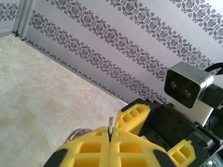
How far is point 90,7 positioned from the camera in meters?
0.550

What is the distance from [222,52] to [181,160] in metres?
0.646

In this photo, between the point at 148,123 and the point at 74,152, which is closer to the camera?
the point at 74,152

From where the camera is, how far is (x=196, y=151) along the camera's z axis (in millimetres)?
138

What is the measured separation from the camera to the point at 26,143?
29.9 cm

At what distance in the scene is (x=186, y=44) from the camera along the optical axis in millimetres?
579

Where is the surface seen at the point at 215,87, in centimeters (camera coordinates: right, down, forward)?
(10.8, 0.3, 13.7)

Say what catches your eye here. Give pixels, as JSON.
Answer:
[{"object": "thin ring", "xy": [110, 124]}]

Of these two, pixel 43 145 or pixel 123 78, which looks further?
pixel 123 78

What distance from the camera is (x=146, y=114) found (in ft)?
0.604

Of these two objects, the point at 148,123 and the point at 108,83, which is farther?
the point at 108,83

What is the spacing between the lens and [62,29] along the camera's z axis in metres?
0.604

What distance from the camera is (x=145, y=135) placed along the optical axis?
21.6 centimetres

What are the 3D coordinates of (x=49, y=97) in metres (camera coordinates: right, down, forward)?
(-0.187, 0.042, 0.426)

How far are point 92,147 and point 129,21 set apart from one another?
22.67 inches

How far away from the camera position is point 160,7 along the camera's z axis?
1.714 ft

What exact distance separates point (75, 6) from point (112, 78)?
356mm

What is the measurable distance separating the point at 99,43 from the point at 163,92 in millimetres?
404
